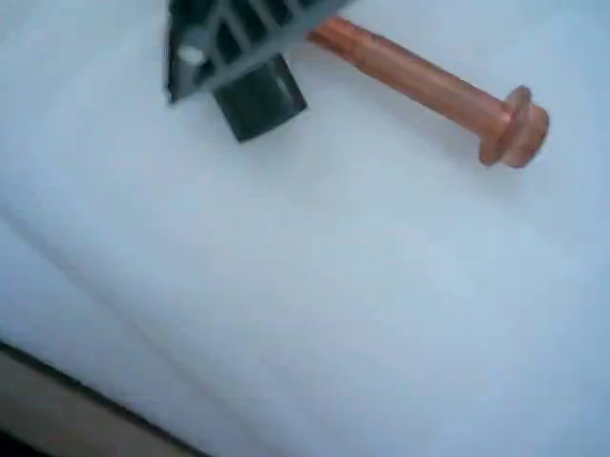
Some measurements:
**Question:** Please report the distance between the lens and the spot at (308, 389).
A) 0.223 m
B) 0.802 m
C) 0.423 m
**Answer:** A

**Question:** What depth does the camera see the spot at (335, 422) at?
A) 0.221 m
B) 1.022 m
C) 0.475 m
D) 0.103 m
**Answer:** A

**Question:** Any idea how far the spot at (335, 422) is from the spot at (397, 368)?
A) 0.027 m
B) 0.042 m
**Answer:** B

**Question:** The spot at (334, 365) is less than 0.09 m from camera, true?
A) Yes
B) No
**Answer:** B

